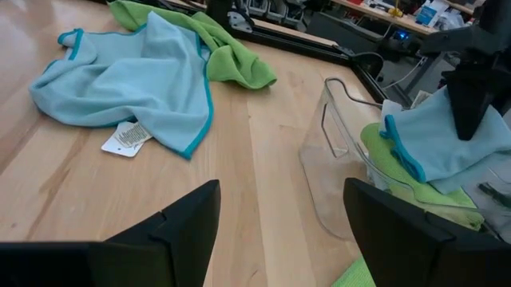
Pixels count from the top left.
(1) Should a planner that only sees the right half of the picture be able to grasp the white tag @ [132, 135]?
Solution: No.
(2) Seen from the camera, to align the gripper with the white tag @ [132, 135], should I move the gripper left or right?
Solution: Left.
